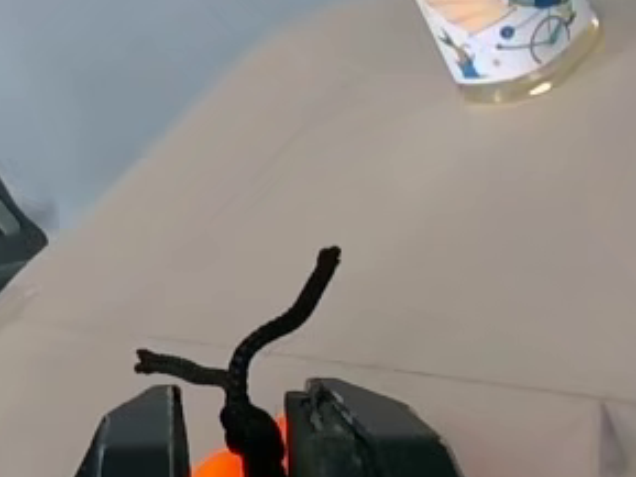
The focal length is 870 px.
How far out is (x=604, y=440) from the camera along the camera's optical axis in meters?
0.253

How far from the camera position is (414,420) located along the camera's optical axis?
82 millimetres

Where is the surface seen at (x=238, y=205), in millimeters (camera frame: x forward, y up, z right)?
(531, 20, -48)

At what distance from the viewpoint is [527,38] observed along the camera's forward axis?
1.402ft

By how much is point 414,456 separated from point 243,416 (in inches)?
1.73

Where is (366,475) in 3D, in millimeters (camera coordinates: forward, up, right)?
(74, -20, 4)

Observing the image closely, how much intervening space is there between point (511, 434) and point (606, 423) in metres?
0.027

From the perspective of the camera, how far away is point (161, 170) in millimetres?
663

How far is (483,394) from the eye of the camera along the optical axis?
0.955ft

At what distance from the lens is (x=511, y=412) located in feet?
0.914

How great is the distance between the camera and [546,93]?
1.440 feet

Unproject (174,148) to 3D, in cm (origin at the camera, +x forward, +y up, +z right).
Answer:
(68.7, 7.1, -11.3)

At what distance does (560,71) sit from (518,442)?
0.739ft

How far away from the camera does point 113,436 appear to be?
78 mm

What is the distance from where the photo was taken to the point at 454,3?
1.361 feet
